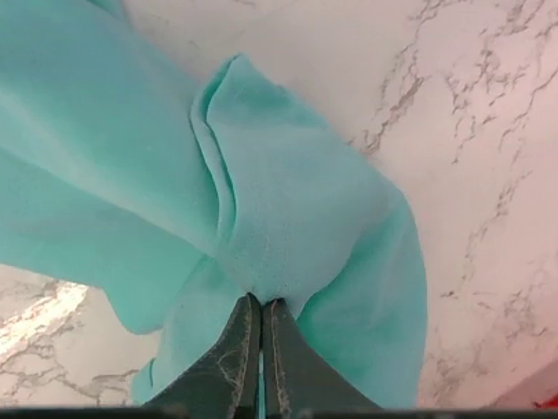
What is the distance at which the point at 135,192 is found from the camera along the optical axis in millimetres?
221

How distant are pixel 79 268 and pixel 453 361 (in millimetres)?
247

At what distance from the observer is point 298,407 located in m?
0.076

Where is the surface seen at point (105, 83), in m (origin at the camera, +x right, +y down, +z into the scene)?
(-0.075, -0.054, 0.233)

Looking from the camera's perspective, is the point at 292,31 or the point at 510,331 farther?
the point at 510,331

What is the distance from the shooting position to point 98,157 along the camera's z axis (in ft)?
0.719

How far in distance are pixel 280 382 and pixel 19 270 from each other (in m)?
0.244

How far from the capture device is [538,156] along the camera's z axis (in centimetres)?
35.4

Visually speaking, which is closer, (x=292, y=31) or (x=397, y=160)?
(x=292, y=31)

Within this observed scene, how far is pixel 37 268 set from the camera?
0.937 feet

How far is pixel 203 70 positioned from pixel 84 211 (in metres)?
0.099

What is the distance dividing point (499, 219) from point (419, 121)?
0.086m

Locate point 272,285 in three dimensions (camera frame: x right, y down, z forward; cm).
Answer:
(-0.2, 2.6, 17.8)

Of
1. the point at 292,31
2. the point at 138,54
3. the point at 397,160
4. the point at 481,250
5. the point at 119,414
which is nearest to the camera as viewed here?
the point at 119,414

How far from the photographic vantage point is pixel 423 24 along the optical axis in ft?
1.064

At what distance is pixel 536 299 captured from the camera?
0.367 m

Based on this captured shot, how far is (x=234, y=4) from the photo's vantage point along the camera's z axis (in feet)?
0.975

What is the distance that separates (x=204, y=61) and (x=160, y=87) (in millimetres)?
55

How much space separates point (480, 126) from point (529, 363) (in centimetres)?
17.0

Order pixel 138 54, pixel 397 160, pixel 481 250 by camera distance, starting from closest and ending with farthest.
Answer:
pixel 138 54
pixel 397 160
pixel 481 250

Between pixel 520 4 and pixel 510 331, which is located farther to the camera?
pixel 510 331

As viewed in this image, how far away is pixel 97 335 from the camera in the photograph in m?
0.300

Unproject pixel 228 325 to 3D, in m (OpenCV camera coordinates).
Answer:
(-0.012, 0.027, 0.121)
